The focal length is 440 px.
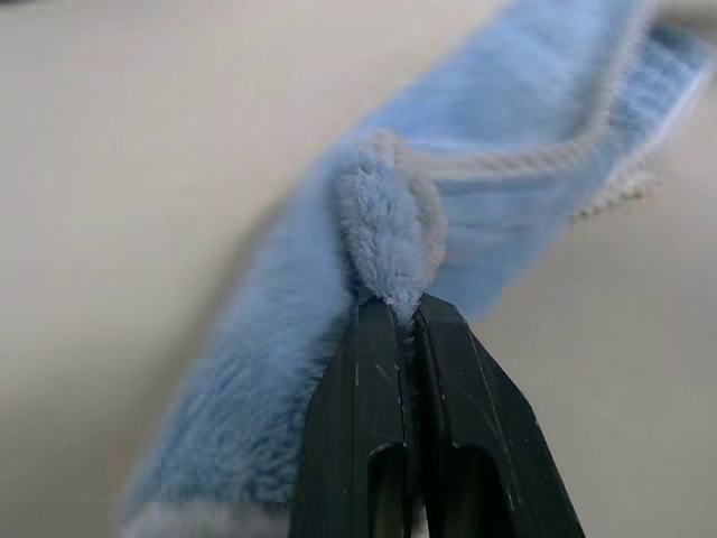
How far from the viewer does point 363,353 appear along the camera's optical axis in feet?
0.226

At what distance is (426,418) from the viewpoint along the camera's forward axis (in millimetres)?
66

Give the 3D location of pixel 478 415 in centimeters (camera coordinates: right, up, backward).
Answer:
(1.7, -2.0, -6.1)

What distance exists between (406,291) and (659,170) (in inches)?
6.61

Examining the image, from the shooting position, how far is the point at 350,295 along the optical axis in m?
0.088

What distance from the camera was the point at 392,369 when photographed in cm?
6.6

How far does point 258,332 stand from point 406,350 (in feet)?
0.099

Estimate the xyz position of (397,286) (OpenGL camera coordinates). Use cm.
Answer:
(0.7, -0.3, -8.4)

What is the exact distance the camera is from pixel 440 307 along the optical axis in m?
0.081

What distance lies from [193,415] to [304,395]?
0.066 feet

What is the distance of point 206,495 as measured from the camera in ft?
0.214

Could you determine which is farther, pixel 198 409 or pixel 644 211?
pixel 644 211

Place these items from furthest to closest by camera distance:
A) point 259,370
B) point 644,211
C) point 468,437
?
point 644,211, point 259,370, point 468,437

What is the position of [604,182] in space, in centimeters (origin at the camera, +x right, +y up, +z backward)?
(9.1, 3.3, -16.3)

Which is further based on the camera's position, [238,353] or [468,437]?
[238,353]

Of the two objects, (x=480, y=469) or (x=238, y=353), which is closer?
(x=480, y=469)

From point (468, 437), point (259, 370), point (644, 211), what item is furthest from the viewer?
point (644, 211)

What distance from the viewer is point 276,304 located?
9.2cm

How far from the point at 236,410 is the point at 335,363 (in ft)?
0.065

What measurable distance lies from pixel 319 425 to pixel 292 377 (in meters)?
0.019

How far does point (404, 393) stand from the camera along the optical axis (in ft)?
0.212

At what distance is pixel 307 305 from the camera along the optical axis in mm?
90

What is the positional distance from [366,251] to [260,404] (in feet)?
0.115
